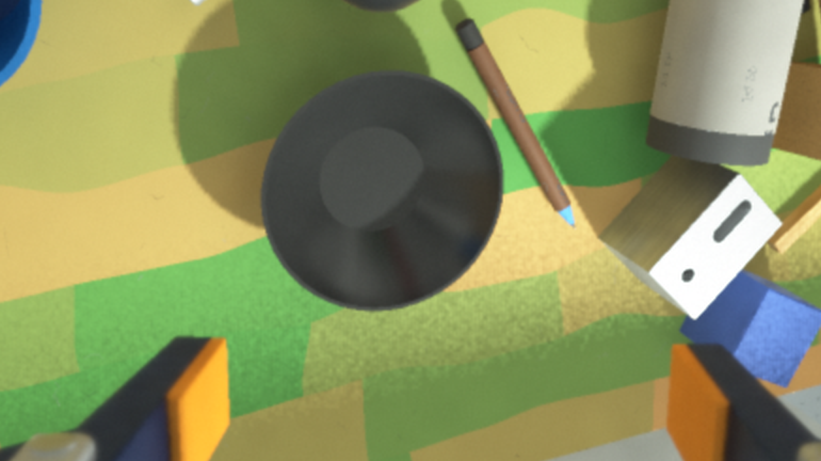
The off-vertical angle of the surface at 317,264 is 46°.
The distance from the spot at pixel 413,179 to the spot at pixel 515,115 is 58 mm.
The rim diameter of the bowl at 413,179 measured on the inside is 108 mm.
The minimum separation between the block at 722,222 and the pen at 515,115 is 18 mm.
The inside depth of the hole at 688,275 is 8 mm.
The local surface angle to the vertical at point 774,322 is 90°.
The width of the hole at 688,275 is 8 mm.
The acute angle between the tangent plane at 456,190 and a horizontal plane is 41°.
